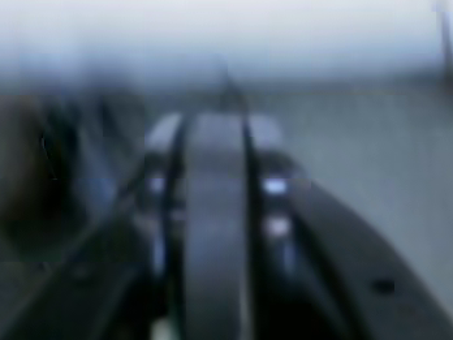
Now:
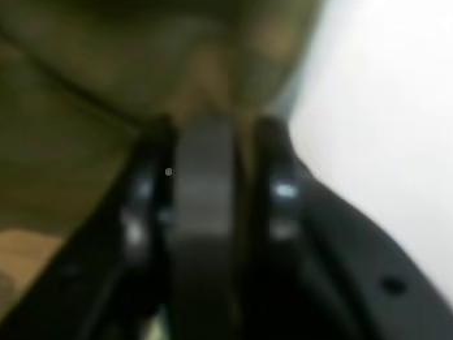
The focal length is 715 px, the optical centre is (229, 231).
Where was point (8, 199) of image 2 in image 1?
out of view
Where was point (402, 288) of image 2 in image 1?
on the gripper
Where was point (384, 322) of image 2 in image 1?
on the gripper
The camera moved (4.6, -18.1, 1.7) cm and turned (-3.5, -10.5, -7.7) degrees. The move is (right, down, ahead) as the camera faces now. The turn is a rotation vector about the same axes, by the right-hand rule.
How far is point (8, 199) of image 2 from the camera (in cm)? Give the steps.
Same point in image 1: out of view, so can't triangulate
Estimated depth ≈ 12.5 cm
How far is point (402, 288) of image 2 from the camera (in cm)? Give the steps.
Same point in image 1: it moves with the camera, so can't triangulate
Estimated depth ≈ 8.1 cm
